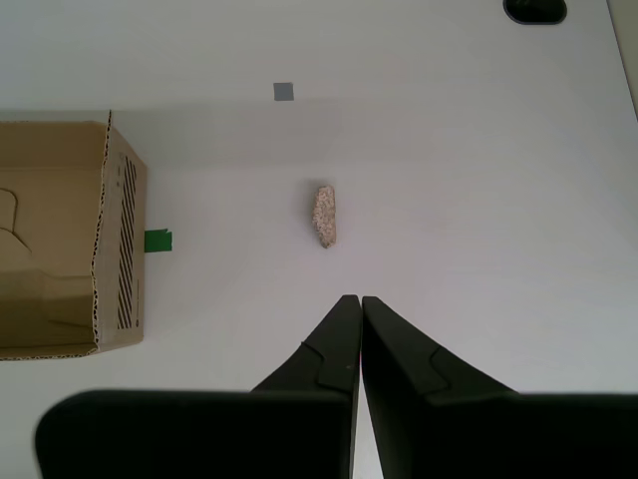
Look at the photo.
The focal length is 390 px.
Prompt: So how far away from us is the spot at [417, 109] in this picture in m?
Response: 0.505

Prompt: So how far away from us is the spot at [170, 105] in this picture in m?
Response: 0.470

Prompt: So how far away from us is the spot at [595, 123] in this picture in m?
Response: 0.531

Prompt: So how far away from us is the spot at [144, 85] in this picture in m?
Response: 0.470

